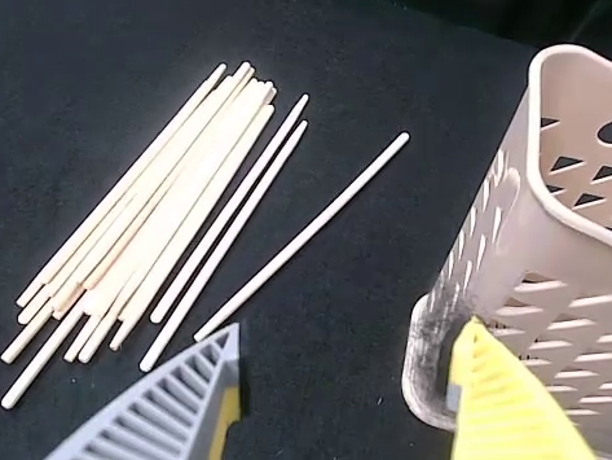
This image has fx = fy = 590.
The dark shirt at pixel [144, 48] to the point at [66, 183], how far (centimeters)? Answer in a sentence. I'd need a view that shows the dark shirt, and this one doesn't.
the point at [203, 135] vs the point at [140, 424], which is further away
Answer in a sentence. Of the point at [203, 135] and the point at [140, 424], the more distant from the viewpoint is the point at [203, 135].
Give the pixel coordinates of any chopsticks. [144, 233]
